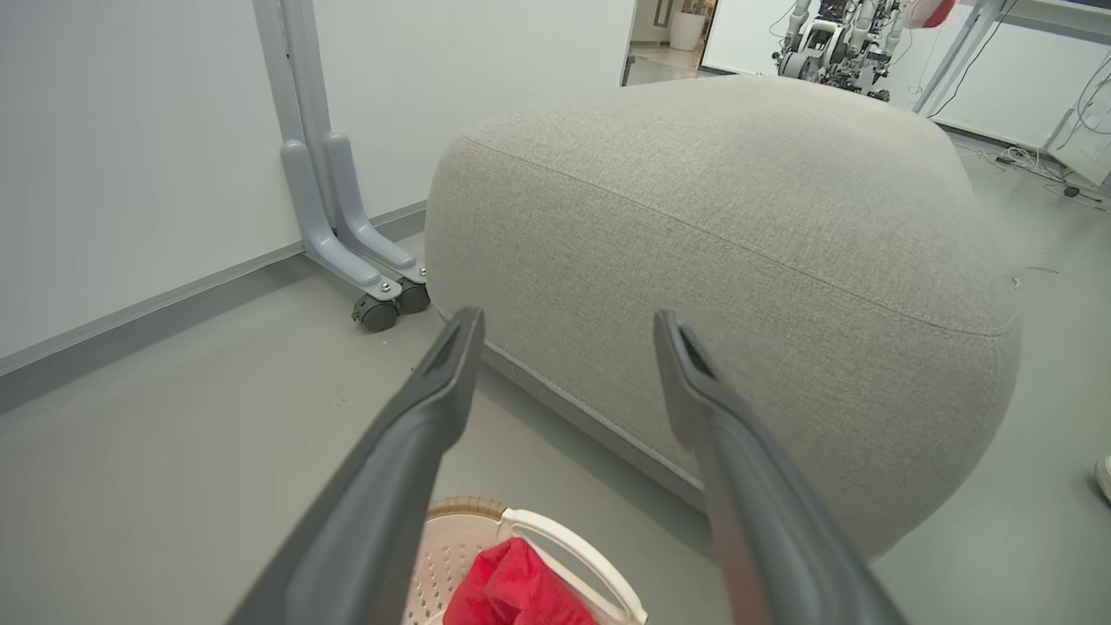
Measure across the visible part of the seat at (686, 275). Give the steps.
Physical size ≈ 51.9 cm
Endpoints: (428, 201), (1017, 371)
Apparent size = √((1017 - 428)² + (371 - 201)²) = 613 px
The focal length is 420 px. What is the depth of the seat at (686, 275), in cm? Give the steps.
Depth = focal length × physical size / apparent size = 420 × 51.9 / 613 = 35.6 cm
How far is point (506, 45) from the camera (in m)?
0.88
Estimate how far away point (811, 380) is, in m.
0.29
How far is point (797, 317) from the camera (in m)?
0.29
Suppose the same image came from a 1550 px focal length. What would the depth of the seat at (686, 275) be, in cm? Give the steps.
Depth = focal length × physical size / apparent size = 1550 × 51.9 / 613 = 131.2 cm
